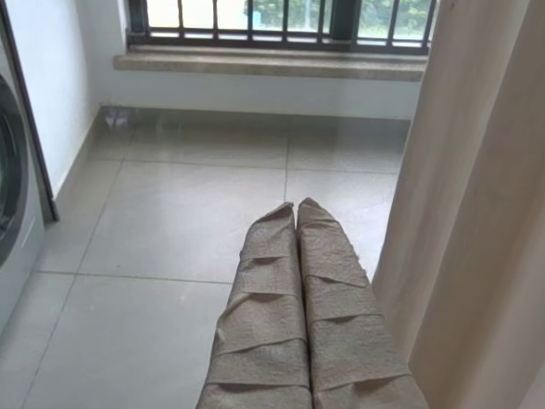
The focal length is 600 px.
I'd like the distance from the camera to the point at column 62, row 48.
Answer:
169.5 cm.
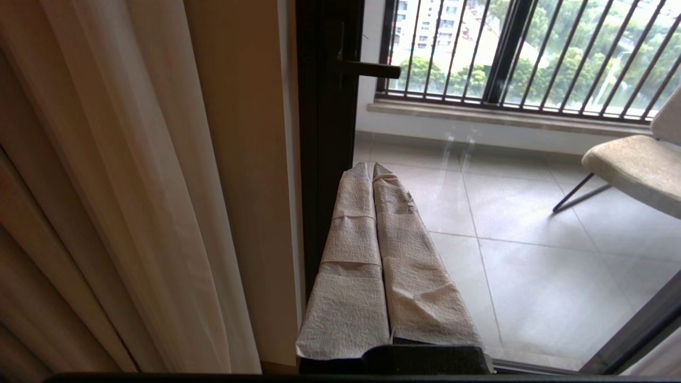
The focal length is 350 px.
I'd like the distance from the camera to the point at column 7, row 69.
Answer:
44.2 cm.
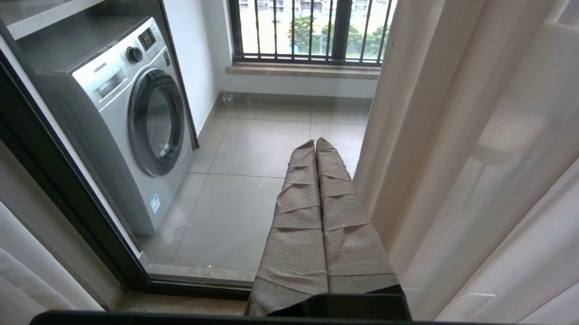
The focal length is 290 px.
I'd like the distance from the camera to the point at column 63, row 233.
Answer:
84.5 cm.
